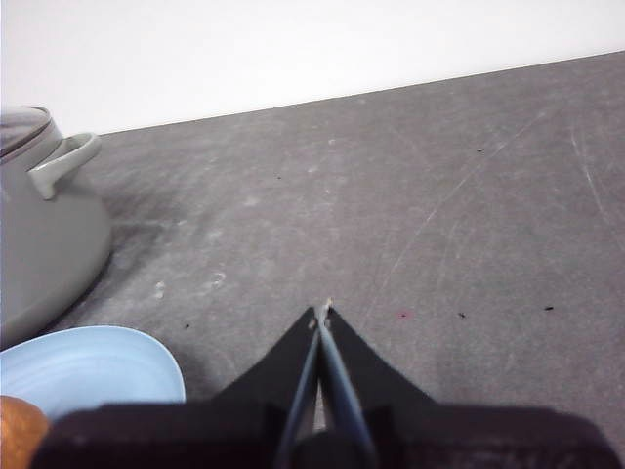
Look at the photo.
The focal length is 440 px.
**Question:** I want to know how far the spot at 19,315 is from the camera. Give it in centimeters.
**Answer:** Roughly 31.8 cm from the viewpoint.

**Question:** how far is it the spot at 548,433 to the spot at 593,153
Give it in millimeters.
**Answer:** My estimate is 453 mm.

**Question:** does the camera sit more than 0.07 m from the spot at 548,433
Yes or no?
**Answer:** No

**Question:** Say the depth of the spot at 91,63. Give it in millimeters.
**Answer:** The camera is 742 mm from the spot at 91,63.

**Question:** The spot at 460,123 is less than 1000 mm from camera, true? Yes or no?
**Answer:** Yes

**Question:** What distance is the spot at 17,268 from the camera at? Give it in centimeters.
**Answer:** The depth is 31.3 cm.

